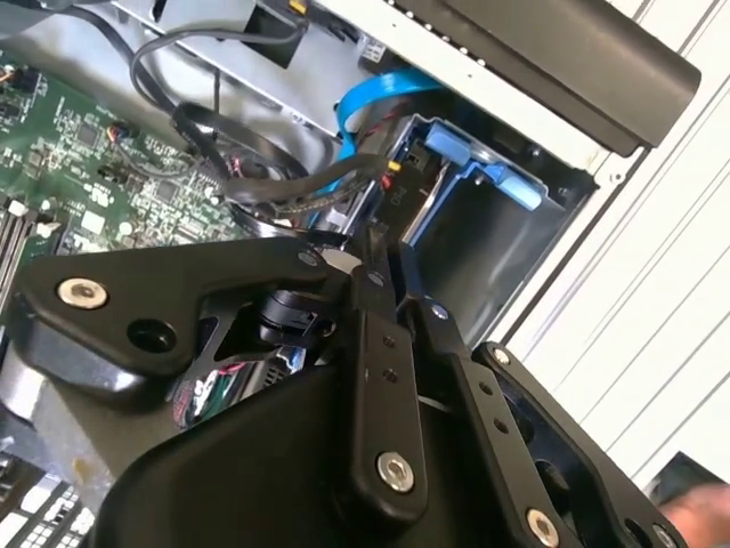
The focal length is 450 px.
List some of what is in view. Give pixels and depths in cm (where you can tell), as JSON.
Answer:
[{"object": "blue carrier", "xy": [479, 159]}, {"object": "grey bay wall", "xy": [502, 246], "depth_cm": 21.0}]

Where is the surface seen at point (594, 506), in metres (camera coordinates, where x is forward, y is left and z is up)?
(0.086, -0.044, -0.045)

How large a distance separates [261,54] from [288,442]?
18.7cm

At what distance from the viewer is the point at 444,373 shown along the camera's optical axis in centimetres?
10.3

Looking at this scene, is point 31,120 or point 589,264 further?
point 589,264

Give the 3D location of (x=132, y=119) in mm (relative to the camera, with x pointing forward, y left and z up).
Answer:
(300, 154, 102)

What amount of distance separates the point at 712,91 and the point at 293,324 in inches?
13.28

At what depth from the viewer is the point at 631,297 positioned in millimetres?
344

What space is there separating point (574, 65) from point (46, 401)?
0.161m

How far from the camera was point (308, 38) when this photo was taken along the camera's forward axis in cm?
20.3

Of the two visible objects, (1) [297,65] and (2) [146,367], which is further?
(1) [297,65]

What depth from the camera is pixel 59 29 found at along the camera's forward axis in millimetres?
284

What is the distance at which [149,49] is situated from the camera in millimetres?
205

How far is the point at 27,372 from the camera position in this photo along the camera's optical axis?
6.8cm

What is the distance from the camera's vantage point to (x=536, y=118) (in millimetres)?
147

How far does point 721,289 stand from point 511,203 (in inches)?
9.23

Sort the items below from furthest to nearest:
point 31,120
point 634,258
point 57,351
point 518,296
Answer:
1. point 634,258
2. point 31,120
3. point 518,296
4. point 57,351

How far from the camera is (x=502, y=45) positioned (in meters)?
0.141
